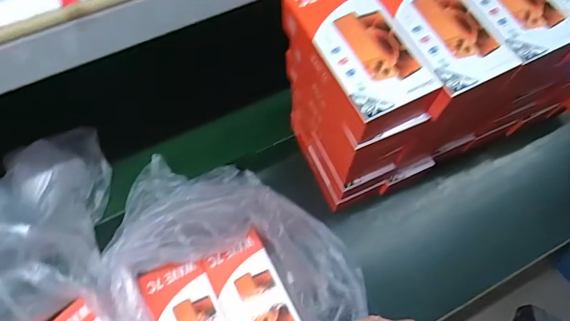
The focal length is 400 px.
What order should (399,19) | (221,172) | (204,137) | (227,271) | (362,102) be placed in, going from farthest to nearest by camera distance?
(204,137) > (221,172) > (227,271) > (399,19) > (362,102)

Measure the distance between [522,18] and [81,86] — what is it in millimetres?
726

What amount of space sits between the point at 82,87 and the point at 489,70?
0.694 m

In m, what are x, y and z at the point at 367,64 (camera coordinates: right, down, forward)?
(0.085, -0.098, 0.409)

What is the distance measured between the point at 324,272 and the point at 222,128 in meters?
0.380

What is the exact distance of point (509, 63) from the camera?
41.3cm

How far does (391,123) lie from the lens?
1.402 ft

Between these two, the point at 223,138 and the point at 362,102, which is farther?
the point at 223,138

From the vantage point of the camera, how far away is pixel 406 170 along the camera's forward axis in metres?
0.663

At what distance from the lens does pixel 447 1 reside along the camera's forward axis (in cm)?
44.5

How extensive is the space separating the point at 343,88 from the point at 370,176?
235 mm

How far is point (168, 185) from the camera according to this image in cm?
68.1

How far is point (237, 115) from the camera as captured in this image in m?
0.831

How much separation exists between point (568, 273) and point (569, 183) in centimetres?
31.3

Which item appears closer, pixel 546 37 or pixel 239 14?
pixel 546 37

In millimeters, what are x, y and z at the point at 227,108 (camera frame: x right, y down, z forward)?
(-117, -108, 829)

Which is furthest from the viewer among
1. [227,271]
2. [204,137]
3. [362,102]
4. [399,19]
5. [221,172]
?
[204,137]

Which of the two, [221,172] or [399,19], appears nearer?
[399,19]

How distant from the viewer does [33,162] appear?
0.654m

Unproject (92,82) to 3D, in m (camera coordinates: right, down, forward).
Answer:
(-0.365, -0.149, 0.768)

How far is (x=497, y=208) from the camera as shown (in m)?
0.790

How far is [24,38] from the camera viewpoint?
1.168 feet

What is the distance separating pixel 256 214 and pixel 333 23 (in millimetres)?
290
